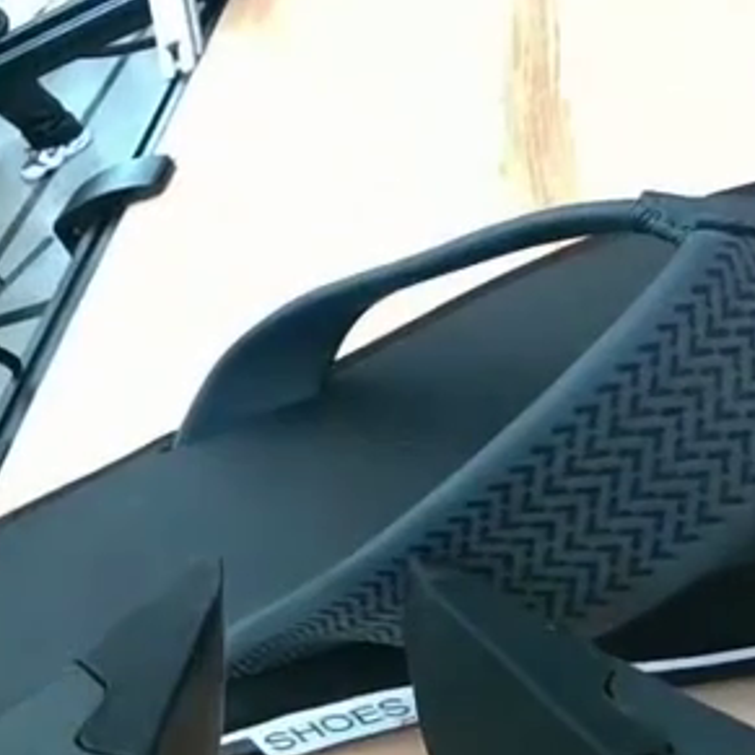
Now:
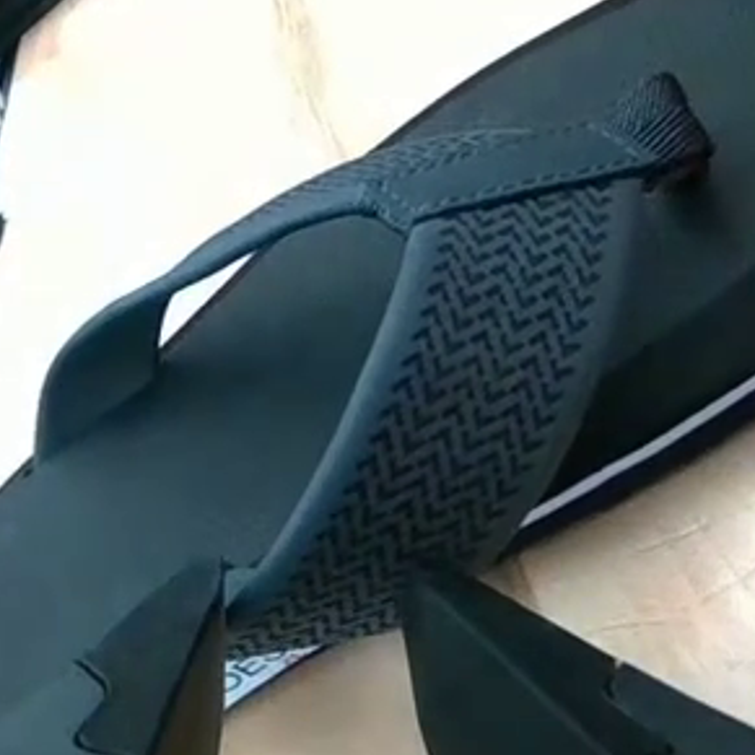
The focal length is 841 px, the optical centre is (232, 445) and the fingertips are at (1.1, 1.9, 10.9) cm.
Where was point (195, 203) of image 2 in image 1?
[375, 227]
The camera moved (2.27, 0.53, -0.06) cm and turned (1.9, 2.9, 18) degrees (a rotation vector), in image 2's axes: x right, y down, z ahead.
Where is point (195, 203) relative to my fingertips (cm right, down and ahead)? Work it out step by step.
In image 1: (375, 227)
Lens distortion: small
With the camera's turn undone = (375, 227) rotated by (-1.9, -2.9, -18) degrees = (262, 231)
Shift in x = 262 - 195 = 67 px
Pixels from centre = 262 - 232 = 30 px
Depth = (focal length * move right - pixels from centre * move ahead) / shift = (841 * 2.27 - 30 * (-0.06)) / 67 = (1909.07 - (-1.8)) / 67 = 1910.87 / 67 = 28.5 cm
Right of the camera = (x - centre x) * depth / focal length = (195 - 232) * 28.5 / 841 = -1.3 cm
Down from the camera = (y - centre y) * depth / focal length = (203 - 445) * 28.5 / 841 = -8.2 cm
Offset = (right, down, depth) - fingertips = (-1.3, -8.2, 28.5) - (1.1, 1.9, 10.9) = (-2.4, -10.1, 17.6) cm
Between the fingers? no
